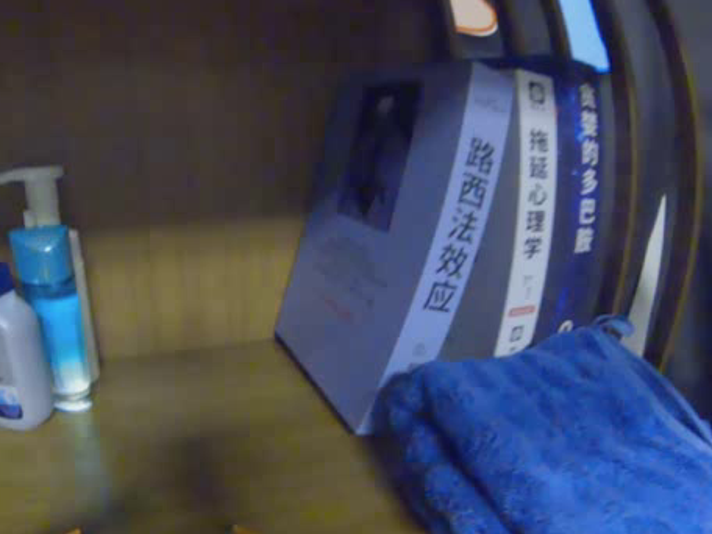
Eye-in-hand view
the wooden countertop @ (25, 491) z distance from camera: 20 centimeters
direct distance the folded blue towel @ (564, 481)–pixel (97, 169): 36 centimeters
depth excess of pixel (97, 169) over the folded blue towel @ (564, 481): 15 centimeters
pixel (567, 302) depth estimate: 32 centimeters
farther of pixel (498, 314) and pixel (533, 531): Pixel (498, 314)
camera range to pixel (400, 106): 32 centimeters
depth at pixel (92, 103): 32 centimeters
pixel (498, 352) depth value: 32 centimeters
